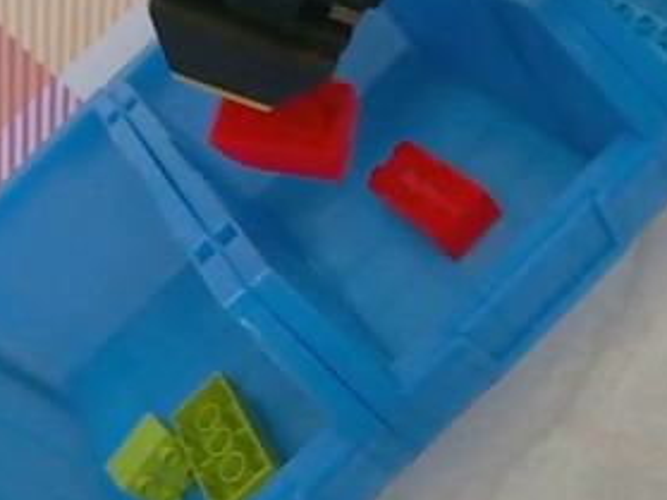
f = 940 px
Prompt: What's the distance to the lime green brick seen at (149, 467) from the camera position? In centimetres, please. Answer in JSON.
Response: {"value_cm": 41.5}

Prompt: Would a 9 centimetres slot accommodate the lime green brick seen at (149, 467) widthwise? Answer in JSON.
Response: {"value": true}

Prompt: Give the depth of the lime green lego seen at (228, 455) relative to the camera. In centimetres, please. Answer in JSON.
Response: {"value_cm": 40.0}

